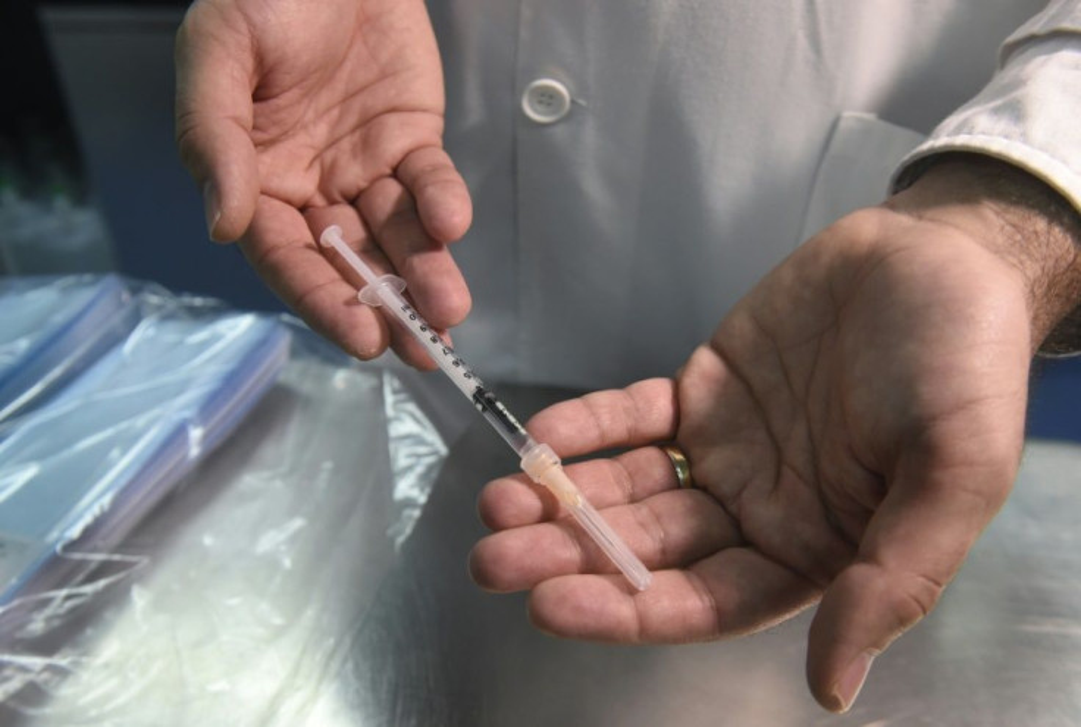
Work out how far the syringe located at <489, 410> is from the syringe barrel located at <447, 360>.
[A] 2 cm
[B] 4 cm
A

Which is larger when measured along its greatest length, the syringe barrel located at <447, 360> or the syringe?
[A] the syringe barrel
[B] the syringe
B

